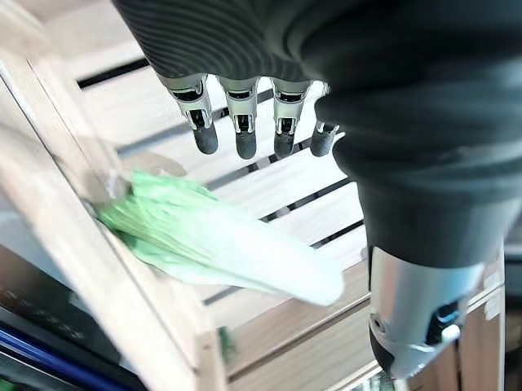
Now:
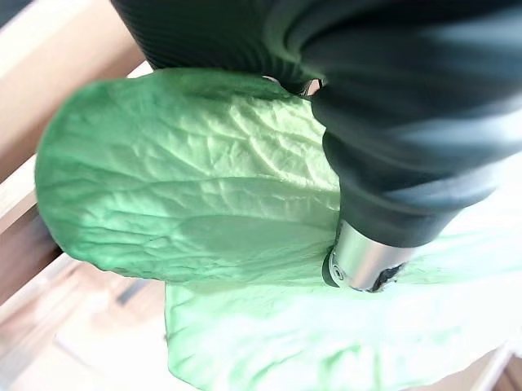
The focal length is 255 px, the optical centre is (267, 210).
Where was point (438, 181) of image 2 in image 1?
moved
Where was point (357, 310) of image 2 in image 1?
out of view
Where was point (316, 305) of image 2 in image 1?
out of view
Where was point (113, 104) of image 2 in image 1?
out of view
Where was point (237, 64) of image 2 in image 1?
moved
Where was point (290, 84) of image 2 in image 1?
moved
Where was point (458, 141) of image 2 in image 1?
moved
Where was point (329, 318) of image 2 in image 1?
out of view
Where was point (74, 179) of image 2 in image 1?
out of view
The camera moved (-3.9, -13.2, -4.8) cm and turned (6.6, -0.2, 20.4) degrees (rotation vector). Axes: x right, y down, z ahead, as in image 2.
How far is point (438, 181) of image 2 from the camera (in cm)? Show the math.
Same point in image 1: it moved, so can't triangulate
Depth ~ 5.4 cm
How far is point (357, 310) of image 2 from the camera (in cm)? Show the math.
Same point in image 1: out of view, so can't triangulate
Depth ~ 13.8 cm
